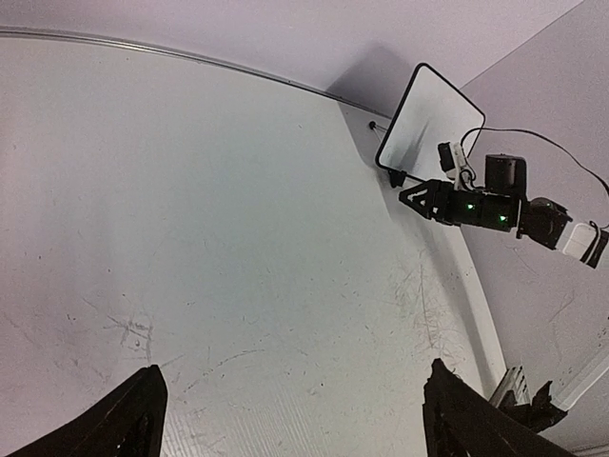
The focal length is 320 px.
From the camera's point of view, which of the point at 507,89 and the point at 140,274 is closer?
the point at 140,274

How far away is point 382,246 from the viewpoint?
1.663 ft

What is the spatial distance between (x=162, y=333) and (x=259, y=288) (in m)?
0.117

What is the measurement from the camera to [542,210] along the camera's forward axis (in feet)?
1.275

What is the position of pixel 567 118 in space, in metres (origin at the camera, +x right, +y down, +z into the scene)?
(0.645, -0.247, 0.555)

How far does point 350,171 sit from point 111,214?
389 mm

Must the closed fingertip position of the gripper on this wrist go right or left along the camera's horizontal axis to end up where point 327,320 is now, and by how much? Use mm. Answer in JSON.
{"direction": "right", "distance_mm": 38}

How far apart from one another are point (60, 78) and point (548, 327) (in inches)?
40.82

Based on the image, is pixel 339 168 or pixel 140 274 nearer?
pixel 140 274

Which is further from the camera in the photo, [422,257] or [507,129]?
[507,129]

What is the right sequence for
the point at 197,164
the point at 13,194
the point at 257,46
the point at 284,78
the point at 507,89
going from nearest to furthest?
the point at 13,194 → the point at 197,164 → the point at 257,46 → the point at 284,78 → the point at 507,89

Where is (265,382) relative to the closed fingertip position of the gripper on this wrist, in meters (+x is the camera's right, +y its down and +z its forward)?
(-0.030, 0.106, 0.201)

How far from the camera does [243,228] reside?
360 millimetres

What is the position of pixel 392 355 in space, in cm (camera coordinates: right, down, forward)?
(13.5, 18.7, 41.7)

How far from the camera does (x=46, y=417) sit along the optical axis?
6.47 inches

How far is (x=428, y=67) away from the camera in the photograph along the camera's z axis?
49.7cm

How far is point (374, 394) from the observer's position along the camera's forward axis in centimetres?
36.8

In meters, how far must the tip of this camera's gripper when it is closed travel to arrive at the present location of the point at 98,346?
0.210

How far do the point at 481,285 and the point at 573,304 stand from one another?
25.5 cm

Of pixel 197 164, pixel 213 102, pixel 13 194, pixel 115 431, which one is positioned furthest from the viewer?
pixel 213 102

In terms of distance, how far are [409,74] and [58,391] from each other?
814 mm

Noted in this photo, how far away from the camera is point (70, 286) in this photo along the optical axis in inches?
8.79

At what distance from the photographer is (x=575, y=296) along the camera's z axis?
0.552 m

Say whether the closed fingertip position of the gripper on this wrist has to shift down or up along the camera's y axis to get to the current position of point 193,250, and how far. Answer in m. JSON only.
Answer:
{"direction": "up", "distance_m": 0.024}

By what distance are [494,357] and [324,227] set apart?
1.829ft

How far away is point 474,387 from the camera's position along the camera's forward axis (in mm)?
519

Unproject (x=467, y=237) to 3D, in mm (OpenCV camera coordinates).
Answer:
(443, 39, 758)
